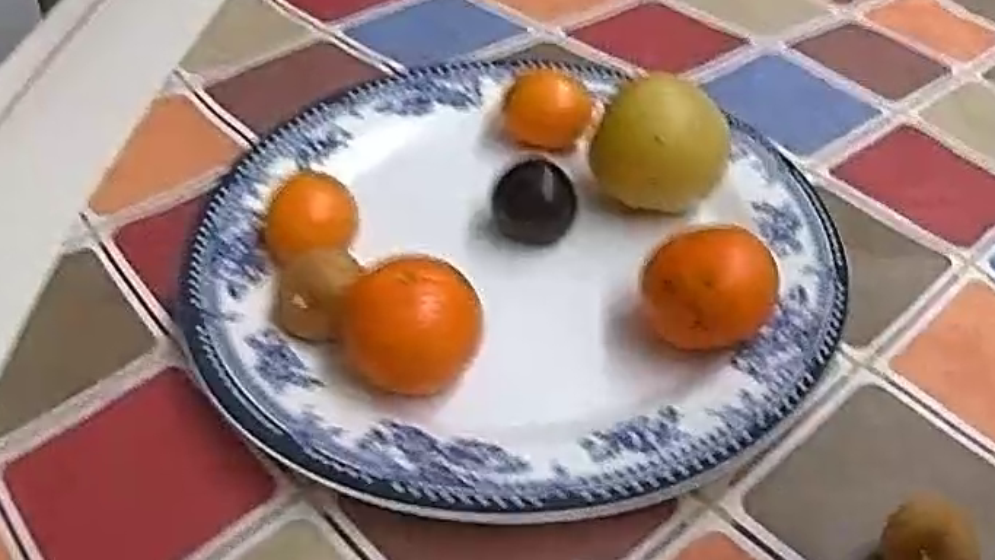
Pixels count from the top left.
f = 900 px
Relative to the yellow-green fruit near (657, 139), the chequered cloth near (930, 9) is on the right in the image.
The vertical direction in the picture that takes the small brown fruit near (313, 295) to the yellow-green fruit near (657, 139) is up.
the on-screen vertical direction for getting the chequered cloth near (930, 9) to the small brown fruit near (313, 295) is down
